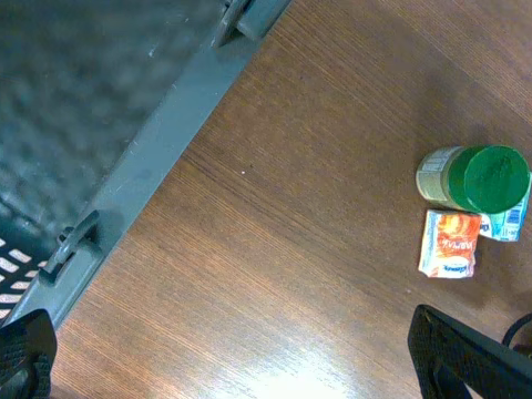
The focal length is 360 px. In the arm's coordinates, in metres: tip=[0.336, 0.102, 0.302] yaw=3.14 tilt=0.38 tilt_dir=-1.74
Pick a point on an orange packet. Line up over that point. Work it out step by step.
Orange packet: pixel (451, 231)
Where the gripper would land: (215, 208)
Gap right in the picture: about 0.265 m
Gap up in the picture: about -0.024 m
Picture right, in the arm's axes = (cos(yaw), sin(yaw)) = (cos(3.14), sin(3.14)) = (-1.000, 0.002)
Picture up, in the arm's axes = (-sin(yaw), cos(yaw)) = (-0.002, -1.000)
Move = gap right * picture right + gap up * picture up = 0.265 * (-1.000, 0.002) + (-0.024) * (-0.002, -1.000) = (-0.265, 0.025) m
Goal = tip + move = (0.336, 0.102) + (-0.265, 0.025) = (0.071, 0.127) m
Length of the move = sqrt((-0.265)^2 + 0.025^2) = 0.266 m
Already lined up (within 0.02 m)? 0.266 >= 0.02, so no
